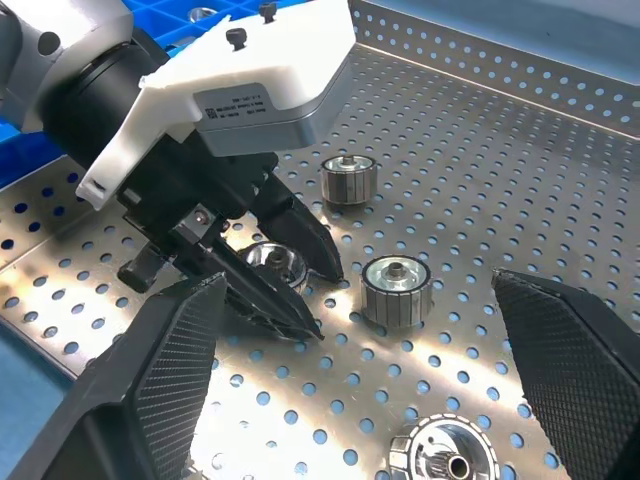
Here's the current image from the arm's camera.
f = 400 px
<question>How far away does the spot at (500, 51) sit from the point where this was shot (mm)?</question>
<answer>388</answer>
<question>How far do you reckon the spot at (606, 407) is from the spot at (501, 243) (mm)?</question>
<answer>217</answer>
<question>What depth would a depth sensor at the camera report for the spot at (85, 297) (mm)?</question>
<answer>209</answer>
<question>What's the camera depth reading for the spot at (629, 249) (mm)?</question>
<answer>271</answer>
<question>is the spot at (266, 425) more distant from the lens than the spot at (501, 243)</question>
<answer>No</answer>
